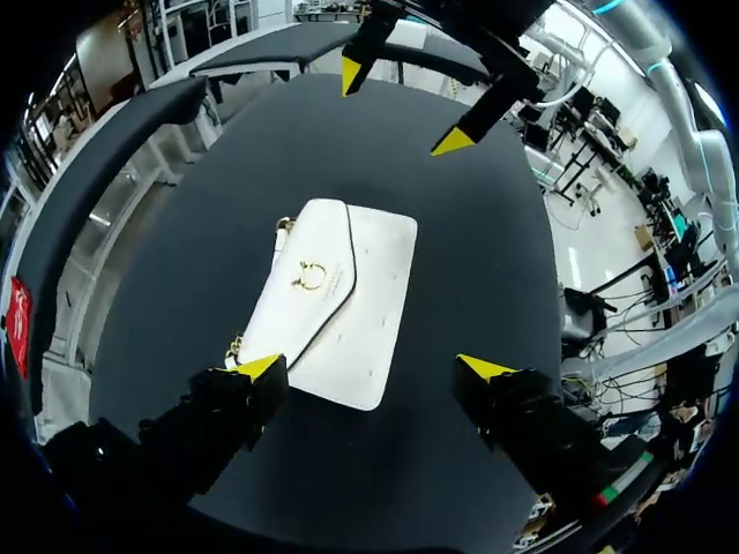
the bag located at 330,304 depth value	20.9 centimetres
Euclidean distance the bag located at 330,304 to the gold clasp located at 311,275	3.4 centimetres
estimated depth of the gold clasp located at 311,275	22.1 centimetres
the point at 530,222 camera range	38.0 centimetres
farther of the point at 531,375 and the point at 222,218	The point at 222,218
range to the point at 523,147	51.5 centimetres
the point at 477,264 distance from lens	32.2 centimetres
